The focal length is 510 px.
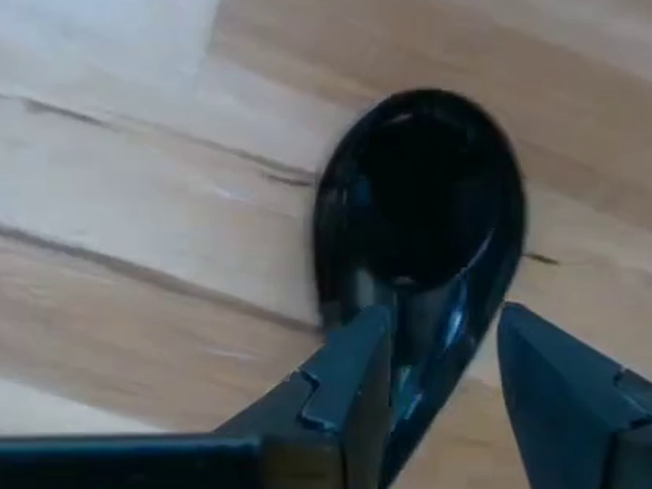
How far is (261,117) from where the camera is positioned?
0.13 meters

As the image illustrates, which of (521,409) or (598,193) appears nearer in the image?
(521,409)

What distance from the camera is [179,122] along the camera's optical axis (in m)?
0.13

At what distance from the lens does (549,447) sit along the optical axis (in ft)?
0.24

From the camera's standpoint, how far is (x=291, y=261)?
13.9cm

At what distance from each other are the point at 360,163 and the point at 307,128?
17 mm

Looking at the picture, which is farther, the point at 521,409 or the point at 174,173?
the point at 174,173

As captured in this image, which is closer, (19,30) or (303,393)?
(303,393)

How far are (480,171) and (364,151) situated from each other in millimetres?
29

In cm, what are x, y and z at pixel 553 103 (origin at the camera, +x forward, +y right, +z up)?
(12.2, 5.8, 3.6)

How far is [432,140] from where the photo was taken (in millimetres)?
123

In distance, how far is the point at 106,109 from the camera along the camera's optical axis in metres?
0.14

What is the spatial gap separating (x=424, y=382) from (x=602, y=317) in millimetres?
54

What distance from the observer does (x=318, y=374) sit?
0.237 ft

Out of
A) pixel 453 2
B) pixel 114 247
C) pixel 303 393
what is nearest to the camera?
pixel 303 393

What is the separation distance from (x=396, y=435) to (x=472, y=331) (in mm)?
32

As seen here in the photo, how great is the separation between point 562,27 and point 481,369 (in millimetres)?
93

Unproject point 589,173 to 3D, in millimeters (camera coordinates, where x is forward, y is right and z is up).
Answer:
(125, 69, 19)

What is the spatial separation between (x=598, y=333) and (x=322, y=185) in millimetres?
87

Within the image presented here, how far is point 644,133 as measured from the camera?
121 mm

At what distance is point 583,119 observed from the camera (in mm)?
122

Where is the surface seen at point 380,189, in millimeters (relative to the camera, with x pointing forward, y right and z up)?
(125, 14, 14)

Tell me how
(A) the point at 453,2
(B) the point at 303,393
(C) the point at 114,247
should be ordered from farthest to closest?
1. (C) the point at 114,247
2. (A) the point at 453,2
3. (B) the point at 303,393
